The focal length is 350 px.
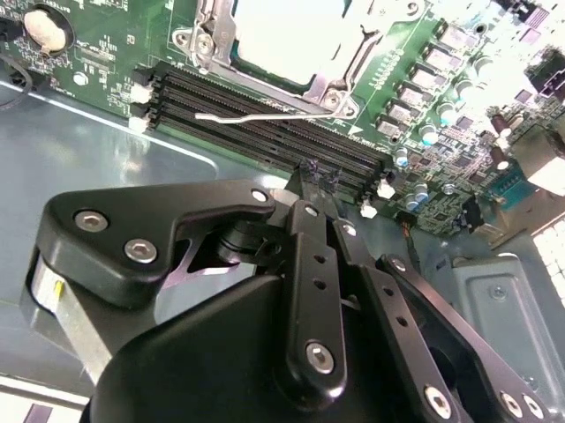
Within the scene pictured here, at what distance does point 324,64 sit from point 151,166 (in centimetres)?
11.1

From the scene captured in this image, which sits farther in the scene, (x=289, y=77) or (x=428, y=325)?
(x=289, y=77)

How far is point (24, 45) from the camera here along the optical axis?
0.189m

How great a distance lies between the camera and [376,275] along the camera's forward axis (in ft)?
0.320

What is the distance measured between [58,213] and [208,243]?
1.81 inches

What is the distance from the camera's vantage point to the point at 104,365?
62mm

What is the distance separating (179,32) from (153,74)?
0.081 ft

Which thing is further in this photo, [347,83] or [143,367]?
[347,83]

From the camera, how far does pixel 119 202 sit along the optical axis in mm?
80

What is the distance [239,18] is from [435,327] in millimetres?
147

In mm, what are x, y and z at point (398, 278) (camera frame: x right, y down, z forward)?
(37, 22, 112)

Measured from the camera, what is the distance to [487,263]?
19.6cm

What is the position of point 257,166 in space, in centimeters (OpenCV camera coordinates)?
(-1.5, -2.8, 22.6)

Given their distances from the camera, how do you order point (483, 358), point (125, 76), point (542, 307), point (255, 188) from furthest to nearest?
point (125, 76)
point (542, 307)
point (255, 188)
point (483, 358)

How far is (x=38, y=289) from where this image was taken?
74mm

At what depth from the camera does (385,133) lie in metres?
0.191

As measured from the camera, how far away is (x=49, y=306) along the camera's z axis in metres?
0.074
